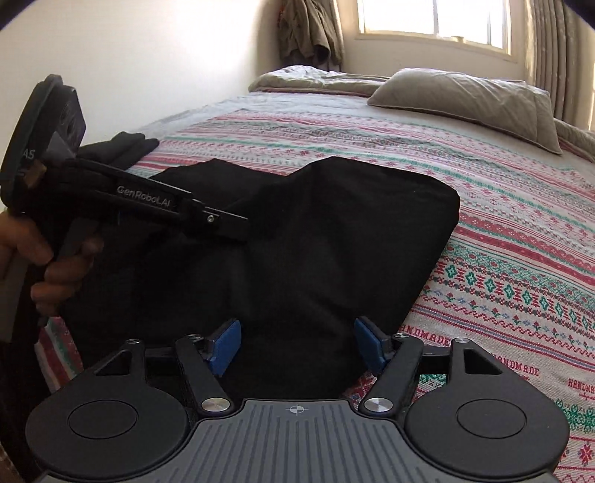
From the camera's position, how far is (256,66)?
187.7 cm

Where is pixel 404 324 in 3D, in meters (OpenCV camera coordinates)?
(0.065, 0.042, 0.160)

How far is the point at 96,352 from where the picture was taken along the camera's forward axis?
0.469 ft

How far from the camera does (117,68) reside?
98.1 cm

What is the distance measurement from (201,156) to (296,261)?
0.387m

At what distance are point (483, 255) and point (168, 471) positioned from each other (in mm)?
257

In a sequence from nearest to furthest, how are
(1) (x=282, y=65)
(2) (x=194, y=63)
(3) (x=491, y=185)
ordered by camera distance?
1. (3) (x=491, y=185)
2. (2) (x=194, y=63)
3. (1) (x=282, y=65)

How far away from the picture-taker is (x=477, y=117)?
0.612 m

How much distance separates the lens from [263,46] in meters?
1.816

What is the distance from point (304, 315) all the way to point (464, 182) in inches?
12.09

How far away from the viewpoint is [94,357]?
5.55 inches

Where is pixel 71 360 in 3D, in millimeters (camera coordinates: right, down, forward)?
(-172, 78, 145)

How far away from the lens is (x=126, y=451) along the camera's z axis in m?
0.034

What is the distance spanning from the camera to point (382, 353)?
0.092 meters

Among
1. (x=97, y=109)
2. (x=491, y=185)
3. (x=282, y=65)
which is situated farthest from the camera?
(x=282, y=65)

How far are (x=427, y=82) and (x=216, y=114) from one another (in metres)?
0.697

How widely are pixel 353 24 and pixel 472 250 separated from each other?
257.7 centimetres

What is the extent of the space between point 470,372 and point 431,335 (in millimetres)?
89

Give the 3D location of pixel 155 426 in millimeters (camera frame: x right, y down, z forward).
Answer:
(-29, 34, 43)

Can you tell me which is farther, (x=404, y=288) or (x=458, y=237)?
(x=458, y=237)

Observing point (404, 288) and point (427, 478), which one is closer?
point (427, 478)

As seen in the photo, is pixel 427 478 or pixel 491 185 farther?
pixel 491 185

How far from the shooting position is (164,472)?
32 mm
